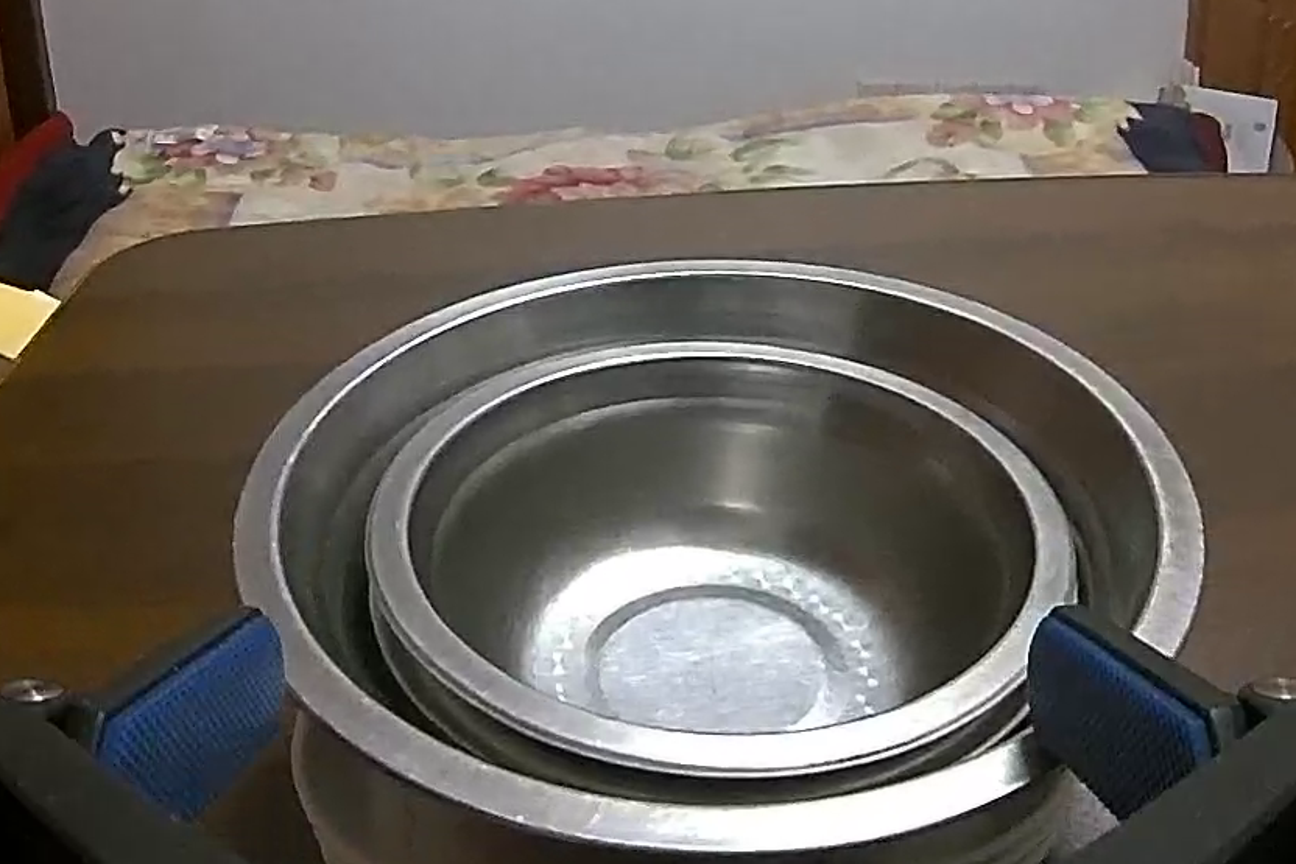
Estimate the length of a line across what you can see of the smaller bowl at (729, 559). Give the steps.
True span ≈ 12.8 cm
Opposite edges: (366, 560), (1074, 560)
Span in the image = 1074 - 366 = 708 px
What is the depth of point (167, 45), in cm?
217.5
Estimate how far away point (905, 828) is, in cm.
13.6
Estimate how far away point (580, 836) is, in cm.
13.7
